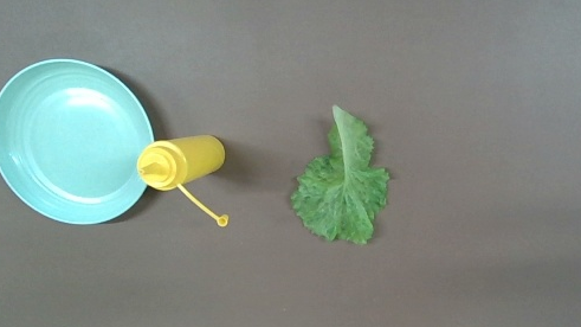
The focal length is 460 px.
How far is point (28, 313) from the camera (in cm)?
62.2
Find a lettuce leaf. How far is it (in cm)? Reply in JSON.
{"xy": [337, 200], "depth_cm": 57.1}
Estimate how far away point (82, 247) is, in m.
0.602
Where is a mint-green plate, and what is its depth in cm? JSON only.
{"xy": [69, 127], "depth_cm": 56.5}
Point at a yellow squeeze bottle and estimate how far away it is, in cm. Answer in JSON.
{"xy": [169, 165], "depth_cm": 42.8}
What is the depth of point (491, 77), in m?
0.552
